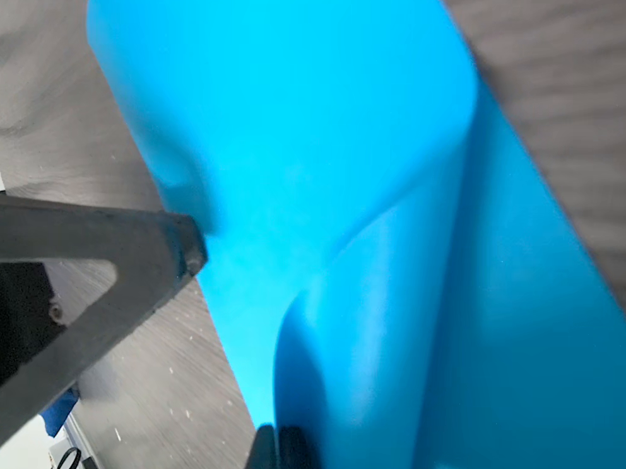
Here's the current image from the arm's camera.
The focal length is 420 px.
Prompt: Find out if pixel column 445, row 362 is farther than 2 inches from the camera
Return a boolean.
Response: true

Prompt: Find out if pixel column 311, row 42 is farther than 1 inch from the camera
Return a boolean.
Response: true

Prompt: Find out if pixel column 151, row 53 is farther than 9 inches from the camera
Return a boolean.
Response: false

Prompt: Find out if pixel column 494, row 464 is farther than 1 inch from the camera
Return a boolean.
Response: true

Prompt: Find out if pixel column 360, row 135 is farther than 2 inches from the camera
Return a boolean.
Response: true

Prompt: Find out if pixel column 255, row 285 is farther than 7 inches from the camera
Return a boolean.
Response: false

